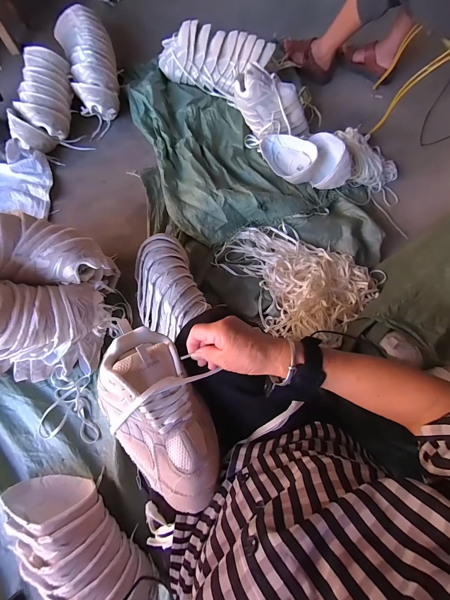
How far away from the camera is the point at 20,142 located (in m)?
0.928

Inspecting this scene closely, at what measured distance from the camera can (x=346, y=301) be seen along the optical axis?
2.620 ft

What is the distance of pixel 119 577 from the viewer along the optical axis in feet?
1.814

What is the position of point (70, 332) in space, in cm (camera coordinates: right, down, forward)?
(-35.7, 7.5, 57.8)

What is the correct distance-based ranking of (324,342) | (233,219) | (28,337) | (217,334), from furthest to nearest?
(233,219) → (324,342) → (28,337) → (217,334)

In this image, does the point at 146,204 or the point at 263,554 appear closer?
the point at 263,554

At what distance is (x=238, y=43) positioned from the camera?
3.125 feet

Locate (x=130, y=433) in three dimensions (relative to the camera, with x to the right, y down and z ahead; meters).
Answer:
(-0.132, 0.187, 0.350)

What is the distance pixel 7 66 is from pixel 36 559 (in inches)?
73.58

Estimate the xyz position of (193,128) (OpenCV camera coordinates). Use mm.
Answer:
(-130, -695, 1010)

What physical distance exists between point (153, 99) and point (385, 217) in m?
1.053

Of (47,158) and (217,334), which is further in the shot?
(47,158)

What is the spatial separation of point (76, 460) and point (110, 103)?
1259mm

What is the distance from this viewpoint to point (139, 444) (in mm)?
345

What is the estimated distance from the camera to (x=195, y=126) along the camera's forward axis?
40.07 inches

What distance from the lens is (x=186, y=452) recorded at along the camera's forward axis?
0.331 metres

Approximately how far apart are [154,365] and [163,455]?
119 mm

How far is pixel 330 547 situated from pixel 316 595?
30mm

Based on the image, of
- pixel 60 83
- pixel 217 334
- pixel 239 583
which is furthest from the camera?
pixel 60 83

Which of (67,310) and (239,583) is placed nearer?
(239,583)

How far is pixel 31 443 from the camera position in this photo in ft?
2.336

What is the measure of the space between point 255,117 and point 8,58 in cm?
123.4

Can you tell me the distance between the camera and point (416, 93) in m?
0.849
